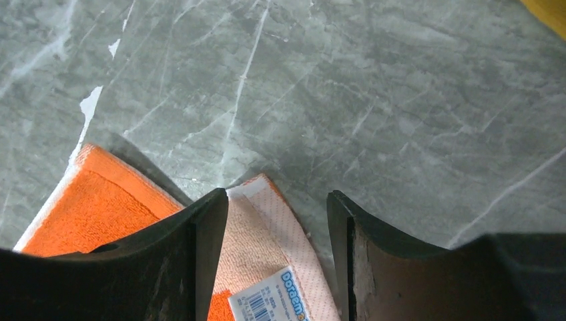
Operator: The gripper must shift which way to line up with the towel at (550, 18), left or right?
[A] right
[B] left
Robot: [A] right
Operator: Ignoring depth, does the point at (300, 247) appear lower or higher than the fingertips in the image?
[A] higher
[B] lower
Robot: [B] lower
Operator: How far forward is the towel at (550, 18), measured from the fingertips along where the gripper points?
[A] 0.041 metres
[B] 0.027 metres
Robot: [A] 0.041 metres
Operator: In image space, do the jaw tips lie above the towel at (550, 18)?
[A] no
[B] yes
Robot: [A] no
